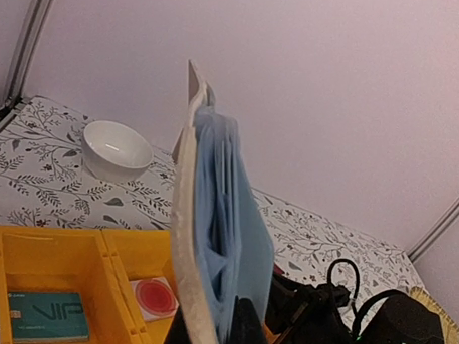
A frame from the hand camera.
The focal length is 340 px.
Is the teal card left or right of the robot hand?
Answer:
left
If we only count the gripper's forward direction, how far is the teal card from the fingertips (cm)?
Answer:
11.8 cm
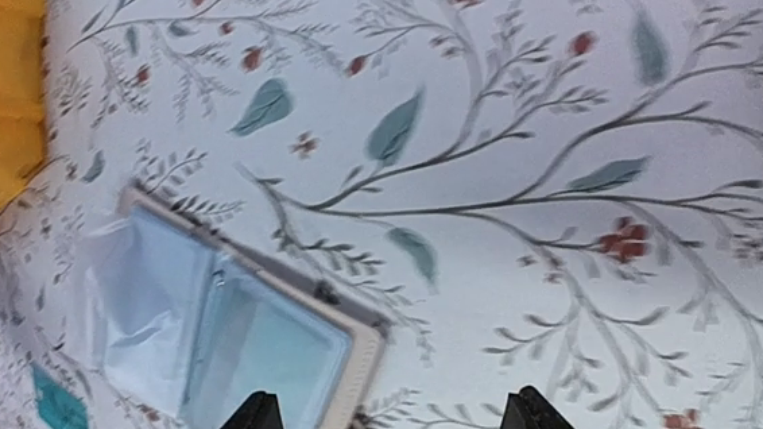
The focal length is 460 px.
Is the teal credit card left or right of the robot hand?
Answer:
left
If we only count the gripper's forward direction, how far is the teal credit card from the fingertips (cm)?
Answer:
9.4 cm
